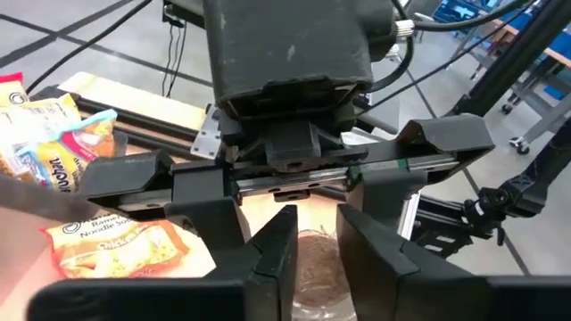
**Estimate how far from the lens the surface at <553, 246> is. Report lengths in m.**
approx. 2.1 meters

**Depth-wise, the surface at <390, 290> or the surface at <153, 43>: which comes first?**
the surface at <390, 290>

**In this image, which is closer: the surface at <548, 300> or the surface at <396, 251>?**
the surface at <548, 300>

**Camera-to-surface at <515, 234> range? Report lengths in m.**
approx. 2.0 meters

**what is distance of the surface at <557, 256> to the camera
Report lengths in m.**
approx. 2.0 meters

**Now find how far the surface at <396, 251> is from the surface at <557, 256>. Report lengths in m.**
approx. 2.8 meters

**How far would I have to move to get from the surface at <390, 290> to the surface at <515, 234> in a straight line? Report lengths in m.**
approx. 2.5 meters

